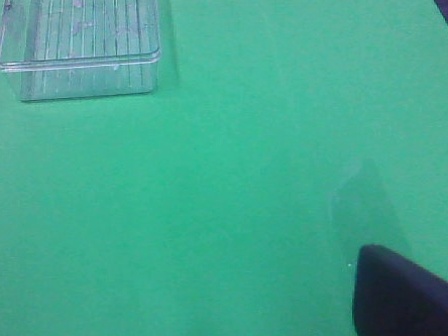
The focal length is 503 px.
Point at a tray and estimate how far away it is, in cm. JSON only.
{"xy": [80, 69], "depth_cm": 40.8}
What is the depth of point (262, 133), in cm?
41.2
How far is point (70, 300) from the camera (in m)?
0.34
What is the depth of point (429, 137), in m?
0.41
